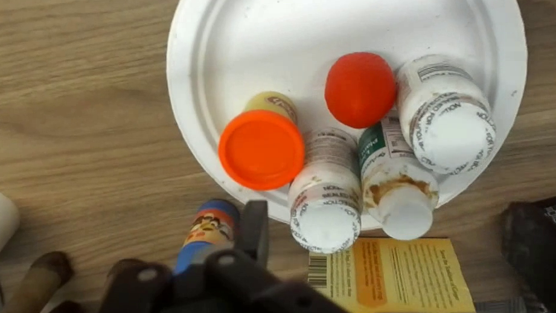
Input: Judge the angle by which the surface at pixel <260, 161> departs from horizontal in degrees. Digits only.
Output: 2
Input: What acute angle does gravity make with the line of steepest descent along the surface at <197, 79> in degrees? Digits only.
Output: 45
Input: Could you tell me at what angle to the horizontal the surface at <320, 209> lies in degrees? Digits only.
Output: 1
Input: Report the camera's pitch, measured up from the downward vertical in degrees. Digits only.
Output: 30
